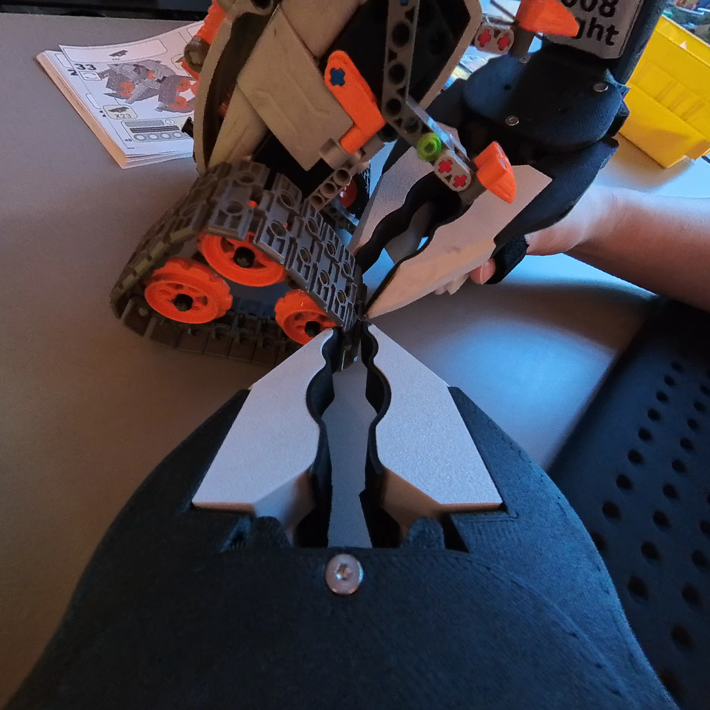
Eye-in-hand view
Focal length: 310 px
> How far does the point at [67, 520] lie from the point of view of this shot (centimetres)?
11.6
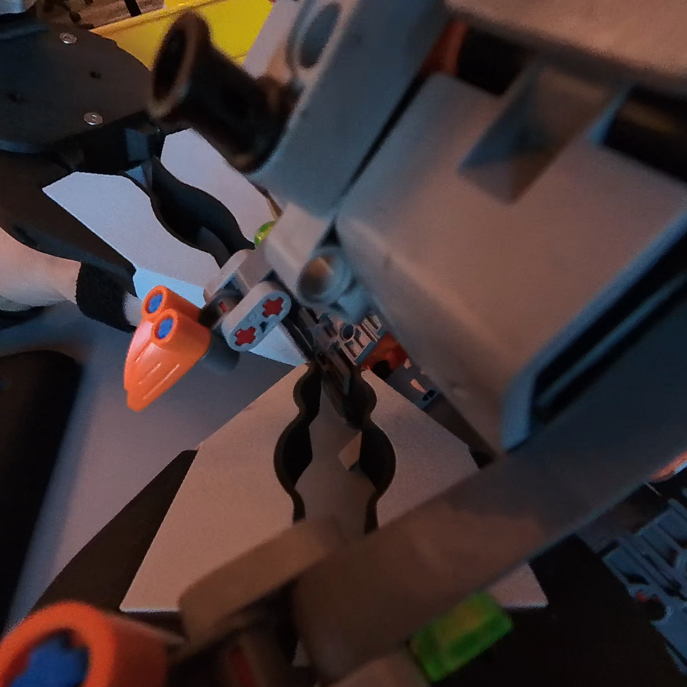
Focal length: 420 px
> How far does the point at [231, 287] lie from the point of view of this shot (centimetres)?
11.9
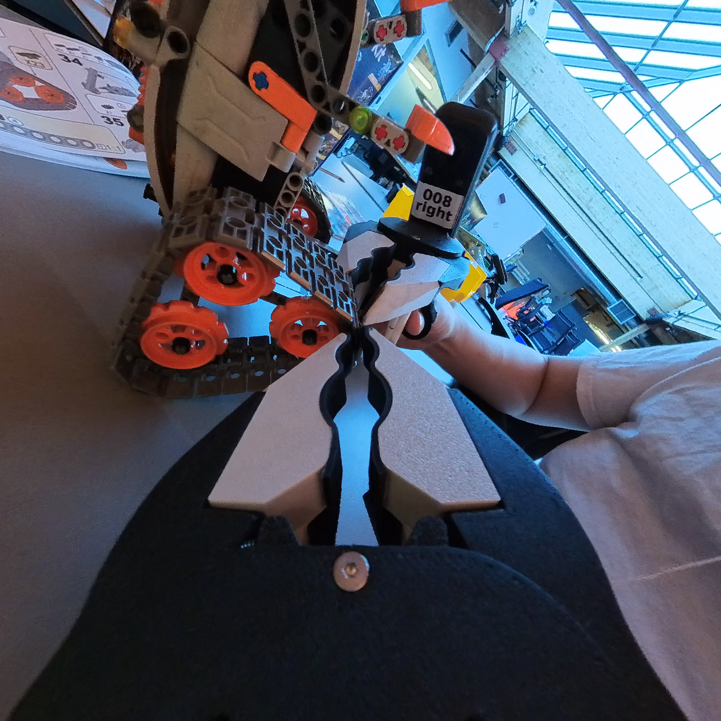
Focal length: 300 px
> How far does the point at [650, 593] lie from the point of view of this shot (centimetres)?
21.2
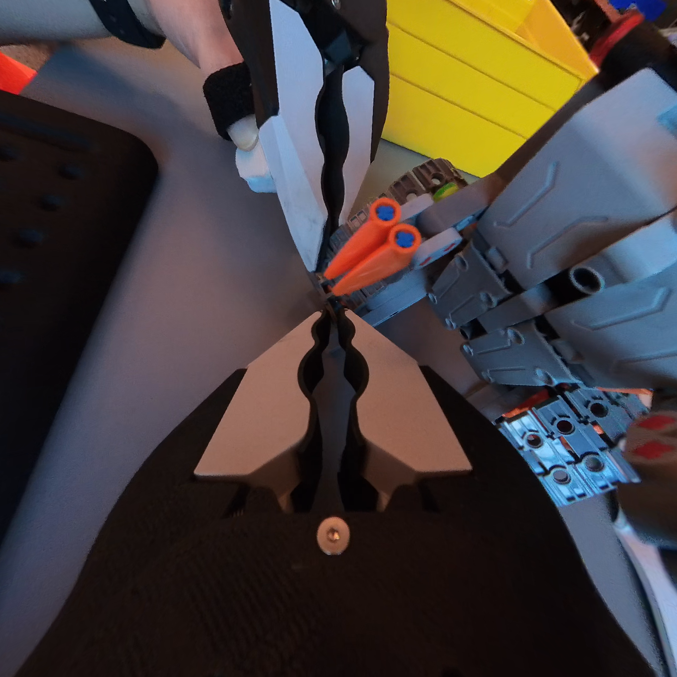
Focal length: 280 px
> How far does the point at [487, 274] lie from the point of view of this shot (centimetres)?
8.2
